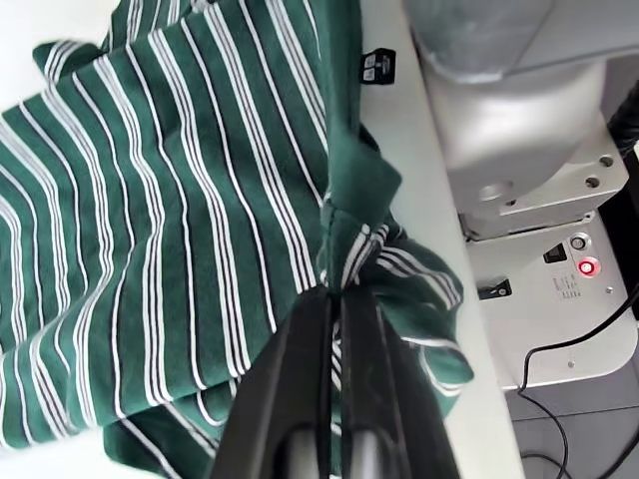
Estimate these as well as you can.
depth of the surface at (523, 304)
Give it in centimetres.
Approximately 61.8 centimetres.
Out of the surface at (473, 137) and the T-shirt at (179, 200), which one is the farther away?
The surface at (473, 137).
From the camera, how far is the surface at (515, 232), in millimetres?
Approximately 306 millimetres.
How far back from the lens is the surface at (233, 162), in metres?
Approximately 0.149 metres.
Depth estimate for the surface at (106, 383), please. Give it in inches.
Approximately 5.8 inches.
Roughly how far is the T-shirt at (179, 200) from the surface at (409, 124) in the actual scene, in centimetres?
Approximately 12.5 centimetres.
